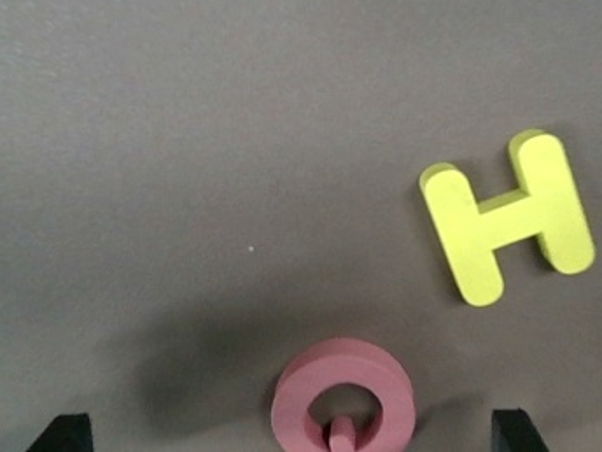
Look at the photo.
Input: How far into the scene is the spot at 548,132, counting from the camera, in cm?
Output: about 14.0 cm
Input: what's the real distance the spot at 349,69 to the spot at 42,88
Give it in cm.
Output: about 6.5 cm
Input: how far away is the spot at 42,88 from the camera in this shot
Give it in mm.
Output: about 144 mm
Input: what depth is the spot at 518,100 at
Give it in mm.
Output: about 139 mm
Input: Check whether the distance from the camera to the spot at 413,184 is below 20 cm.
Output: yes
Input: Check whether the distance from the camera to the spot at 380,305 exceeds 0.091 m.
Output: yes
